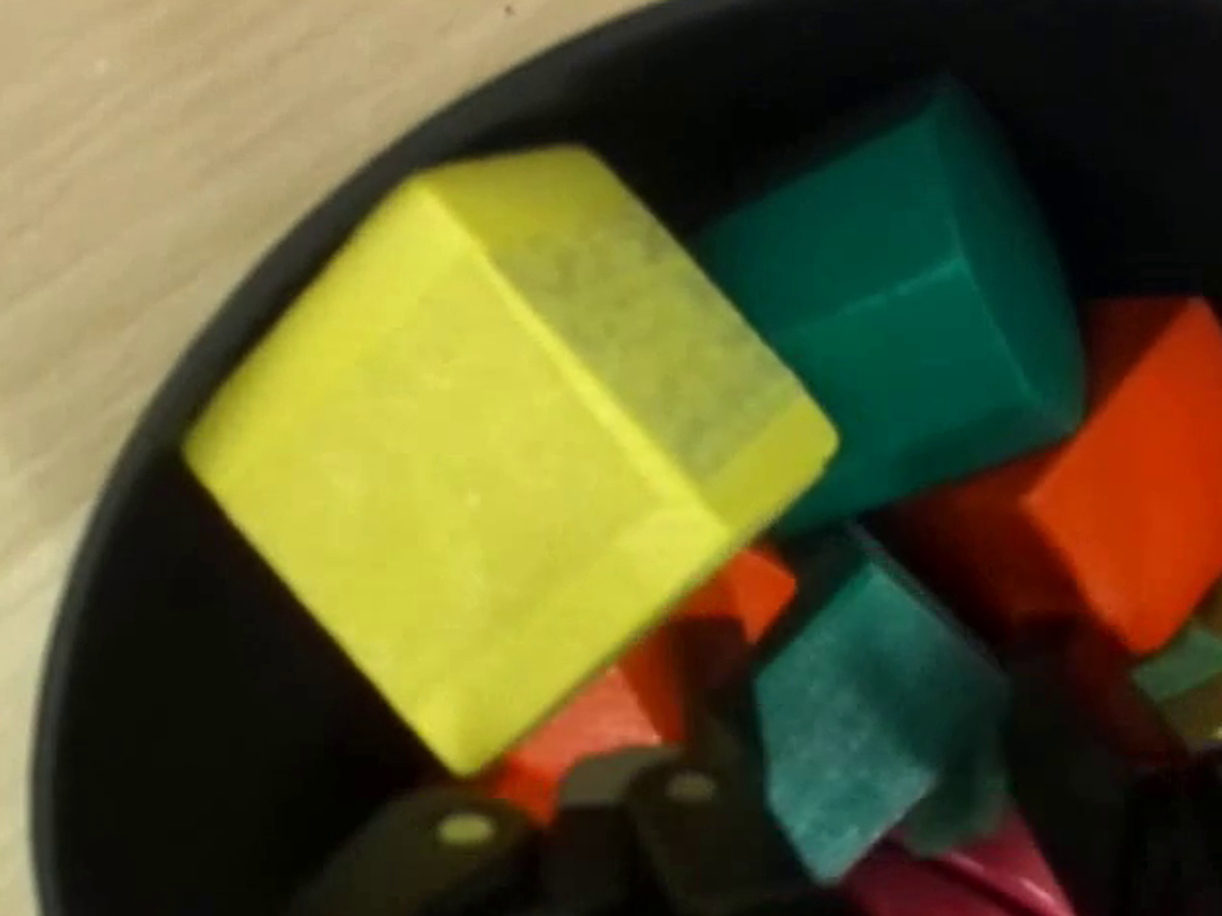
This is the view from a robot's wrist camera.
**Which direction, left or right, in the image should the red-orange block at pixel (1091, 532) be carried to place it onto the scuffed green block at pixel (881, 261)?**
Left.

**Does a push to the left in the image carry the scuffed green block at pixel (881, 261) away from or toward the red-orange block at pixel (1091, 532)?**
Away from.

